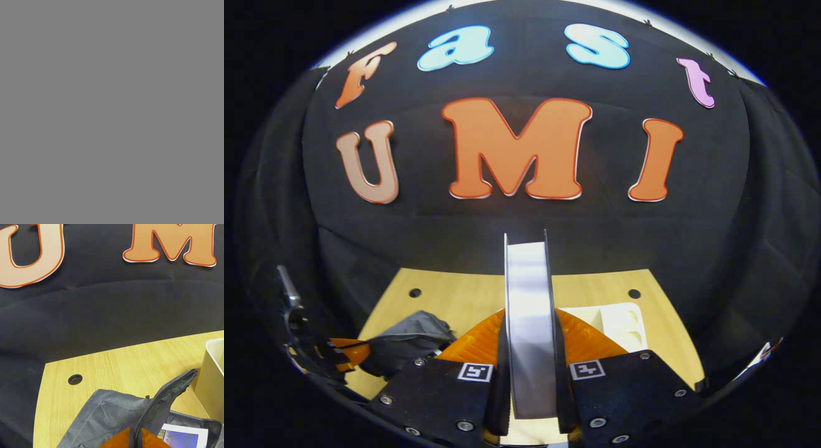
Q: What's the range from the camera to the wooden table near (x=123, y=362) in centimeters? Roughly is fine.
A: That's 60 centimeters.
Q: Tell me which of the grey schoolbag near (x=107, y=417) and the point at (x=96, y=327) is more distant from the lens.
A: The more distant is the point at (x=96, y=327).
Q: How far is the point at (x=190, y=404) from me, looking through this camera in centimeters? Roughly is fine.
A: It's about 39 centimeters away.
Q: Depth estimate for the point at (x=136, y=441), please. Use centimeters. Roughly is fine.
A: I'd say 10 centimeters.
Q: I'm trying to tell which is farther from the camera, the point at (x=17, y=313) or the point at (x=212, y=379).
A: The point at (x=17, y=313).
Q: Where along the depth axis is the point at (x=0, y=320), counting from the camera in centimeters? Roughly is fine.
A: Roughly 47 centimeters.
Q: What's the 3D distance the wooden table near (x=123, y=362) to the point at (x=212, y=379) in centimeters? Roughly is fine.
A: About 35 centimeters.
